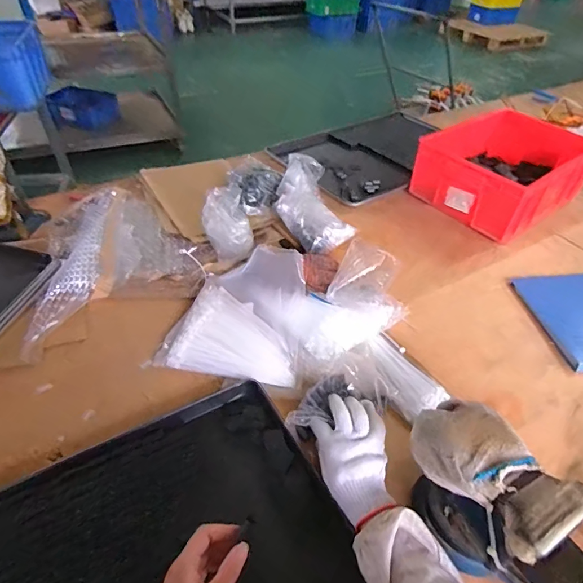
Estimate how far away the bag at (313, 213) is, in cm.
95.4
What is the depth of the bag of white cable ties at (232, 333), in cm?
72.6
